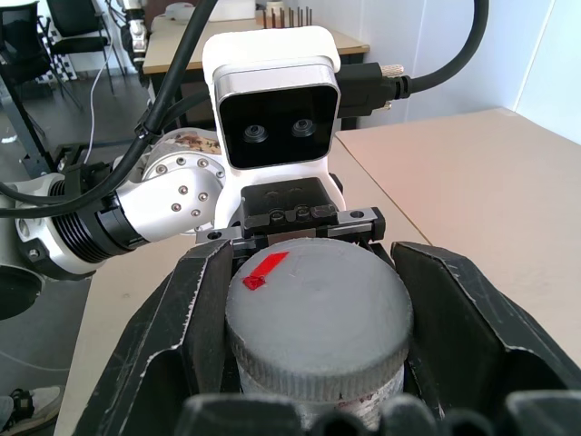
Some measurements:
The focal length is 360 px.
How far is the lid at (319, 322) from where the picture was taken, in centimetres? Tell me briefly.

From where the picture was taken, the lid at (319, 322) is about 8.1 centimetres away.

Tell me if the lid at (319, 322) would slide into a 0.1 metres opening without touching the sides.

Yes.

